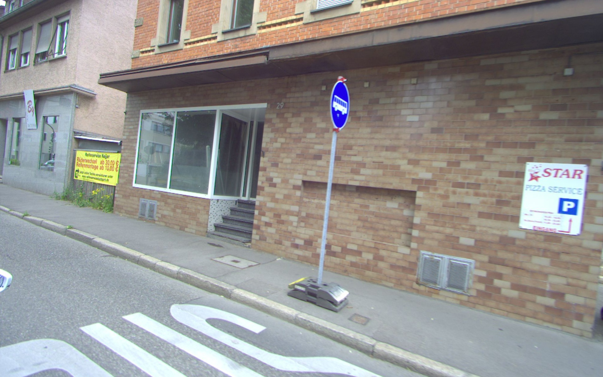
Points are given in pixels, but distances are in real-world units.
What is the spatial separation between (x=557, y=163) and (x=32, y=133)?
1709 centimetres

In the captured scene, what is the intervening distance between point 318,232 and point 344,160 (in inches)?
54.9

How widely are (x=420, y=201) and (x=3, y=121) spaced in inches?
767

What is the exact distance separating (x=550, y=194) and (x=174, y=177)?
7924mm

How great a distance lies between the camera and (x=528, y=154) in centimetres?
438

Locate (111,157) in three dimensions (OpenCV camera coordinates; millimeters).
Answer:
(-6150, -1206, 9957)

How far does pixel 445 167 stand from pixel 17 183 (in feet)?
55.1

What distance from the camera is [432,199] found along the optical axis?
4991mm

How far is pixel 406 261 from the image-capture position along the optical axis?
5.12 meters

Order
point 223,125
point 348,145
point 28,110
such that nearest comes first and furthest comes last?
point 348,145 → point 223,125 → point 28,110

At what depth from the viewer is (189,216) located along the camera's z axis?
7.81 meters

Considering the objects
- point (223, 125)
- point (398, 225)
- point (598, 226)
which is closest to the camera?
point (598, 226)

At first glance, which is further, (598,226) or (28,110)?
(28,110)

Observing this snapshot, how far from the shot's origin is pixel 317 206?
6.15 m

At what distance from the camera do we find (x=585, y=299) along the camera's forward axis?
399 cm

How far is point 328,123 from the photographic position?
5.97 m

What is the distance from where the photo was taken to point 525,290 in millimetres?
4306

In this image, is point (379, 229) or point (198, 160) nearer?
point (379, 229)

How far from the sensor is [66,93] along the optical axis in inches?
453

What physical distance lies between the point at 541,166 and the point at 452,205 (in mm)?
1237

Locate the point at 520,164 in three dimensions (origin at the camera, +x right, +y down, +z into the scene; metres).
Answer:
(3.10, -0.44, 4.42)

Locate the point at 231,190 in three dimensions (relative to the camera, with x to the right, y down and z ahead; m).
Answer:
(-1.87, -0.17, 8.14)

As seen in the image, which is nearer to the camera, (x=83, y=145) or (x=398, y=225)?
(x=398, y=225)
